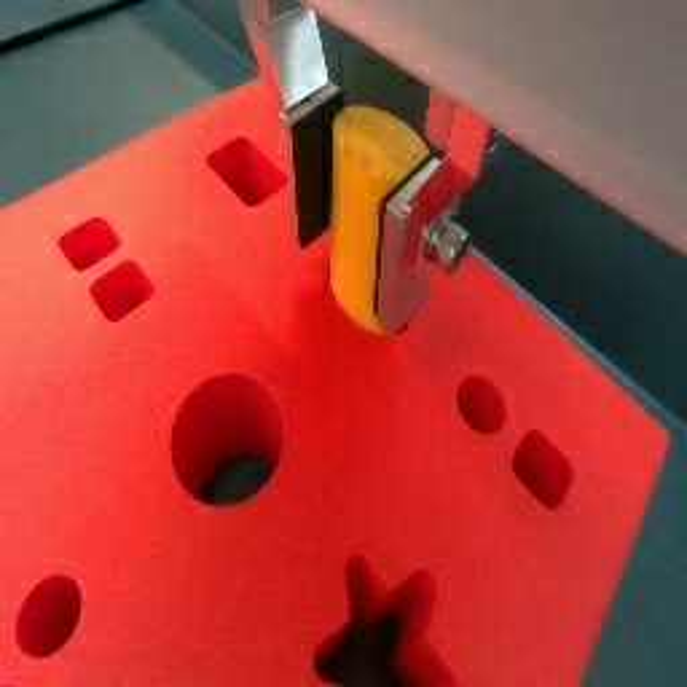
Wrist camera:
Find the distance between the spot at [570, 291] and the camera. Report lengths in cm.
It's about 22.8 cm away.
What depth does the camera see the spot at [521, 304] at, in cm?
17.3 cm, roughly.
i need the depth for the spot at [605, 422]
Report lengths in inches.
5.9 in or so.
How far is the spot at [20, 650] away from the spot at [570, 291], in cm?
About 25.4 cm, straight-line.
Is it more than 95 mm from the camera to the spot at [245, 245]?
yep
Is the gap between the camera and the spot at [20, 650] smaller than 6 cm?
nope
